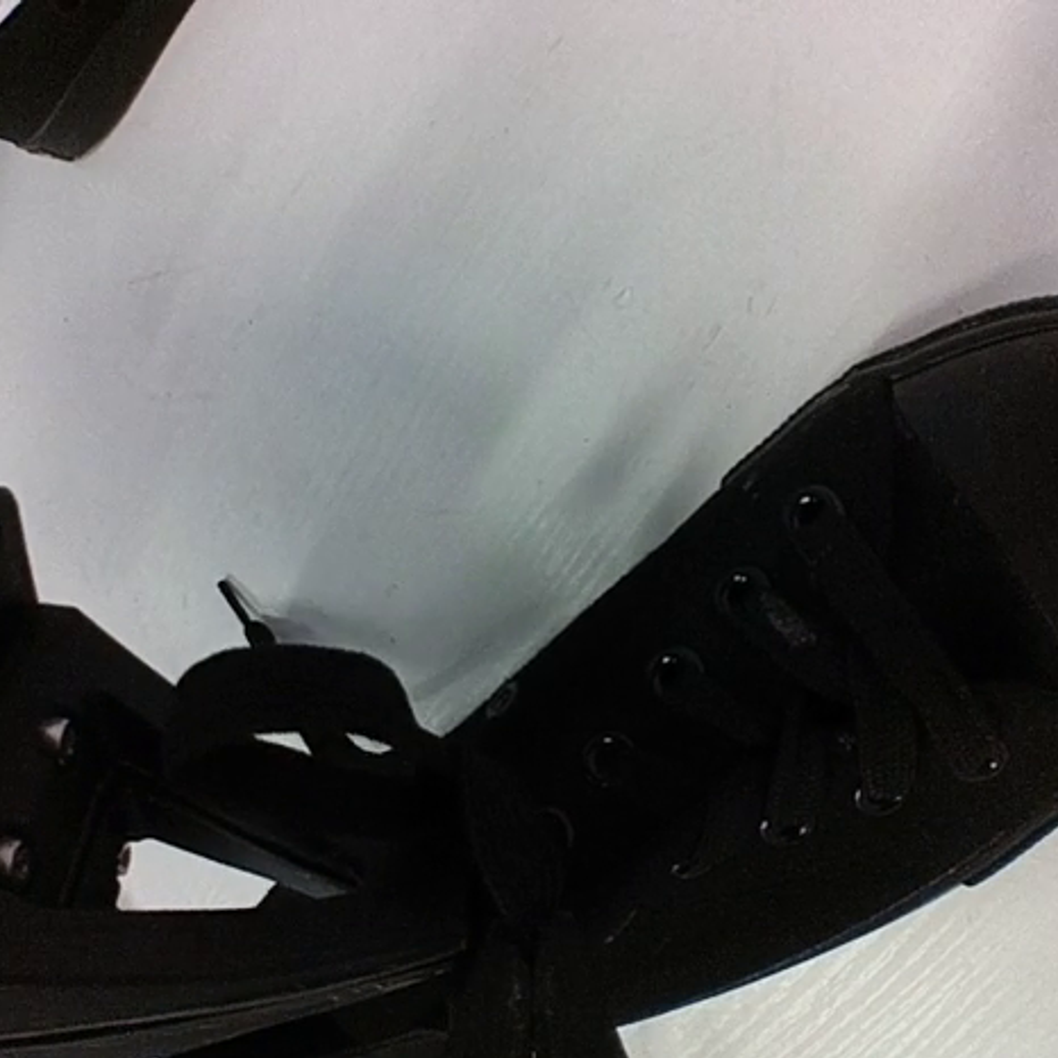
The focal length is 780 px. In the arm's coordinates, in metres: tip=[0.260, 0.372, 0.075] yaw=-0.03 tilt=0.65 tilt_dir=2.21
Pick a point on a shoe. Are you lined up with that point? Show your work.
Shoe: at (941, 607)
Spot straight below the gripper: (619, 872)
Error right in the image ≈ 0.048 m
Error up in the image ≈ 0.042 m
Image right, in the arm's axes = (cos(yaw), sin(yaw)) = (cos(-0.03), sin(-0.03)) = (1.000, -0.030)
Image up, in the arm's axes = (-sin(yaw), cos(yaw)) = (0.030, 1.000)
Move = error right * image right + error up * image up = 0.048 * (1.000, -0.030) + 0.042 * (0.030, 1.000) = (0.049, 0.041) m
Target = tip + move = (0.260, 0.372) + (0.049, 0.041) = (0.309, 0.413) m
Distance to move = sqrt(0.049^2 + 0.041^2) = 0.064 m
Lined up (within 0.02 m)? 0.064 >= 0.02, so no
